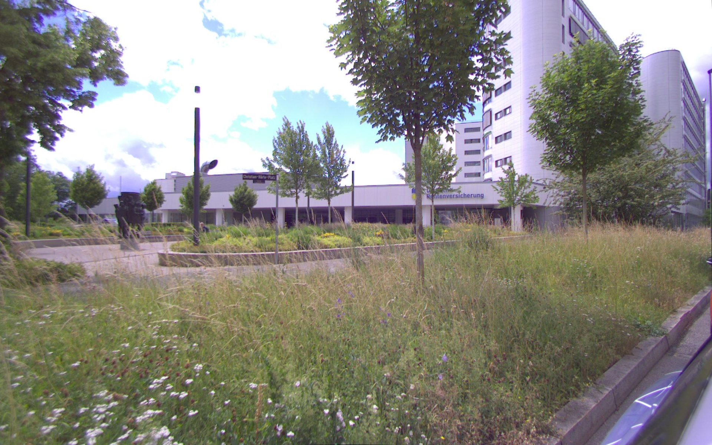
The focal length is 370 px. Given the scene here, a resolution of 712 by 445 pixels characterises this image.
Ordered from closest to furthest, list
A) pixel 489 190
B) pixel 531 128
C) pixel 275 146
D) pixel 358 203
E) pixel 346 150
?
pixel 531 128, pixel 275 146, pixel 346 150, pixel 489 190, pixel 358 203

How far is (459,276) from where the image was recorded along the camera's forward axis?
6717 millimetres

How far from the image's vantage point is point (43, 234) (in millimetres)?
23940

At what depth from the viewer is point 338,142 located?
897 inches

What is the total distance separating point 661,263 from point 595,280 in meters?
2.58

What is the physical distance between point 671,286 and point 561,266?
204 cm

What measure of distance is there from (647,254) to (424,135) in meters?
5.33

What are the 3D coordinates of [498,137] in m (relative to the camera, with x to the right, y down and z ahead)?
(20.89, -11.07, 52.34)

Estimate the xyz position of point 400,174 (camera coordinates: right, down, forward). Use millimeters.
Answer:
(2917, -2467, 21707)

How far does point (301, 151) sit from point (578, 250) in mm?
15806

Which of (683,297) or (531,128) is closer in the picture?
(683,297)

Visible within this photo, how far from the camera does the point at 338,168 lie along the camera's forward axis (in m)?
22.7

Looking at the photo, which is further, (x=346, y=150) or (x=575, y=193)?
(x=346, y=150)

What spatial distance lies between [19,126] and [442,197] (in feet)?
124

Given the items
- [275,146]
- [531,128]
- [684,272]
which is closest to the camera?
[684,272]

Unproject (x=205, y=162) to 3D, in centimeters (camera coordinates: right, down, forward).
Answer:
(-2591, -941, 6534)

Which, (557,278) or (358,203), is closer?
(557,278)

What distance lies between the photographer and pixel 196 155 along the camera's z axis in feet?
44.1

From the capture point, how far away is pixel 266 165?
1999 cm

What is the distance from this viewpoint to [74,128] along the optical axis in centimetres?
1176

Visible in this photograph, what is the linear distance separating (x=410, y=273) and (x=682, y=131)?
82.5 m

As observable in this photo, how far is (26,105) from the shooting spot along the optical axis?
413 inches

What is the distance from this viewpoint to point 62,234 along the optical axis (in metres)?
25.4
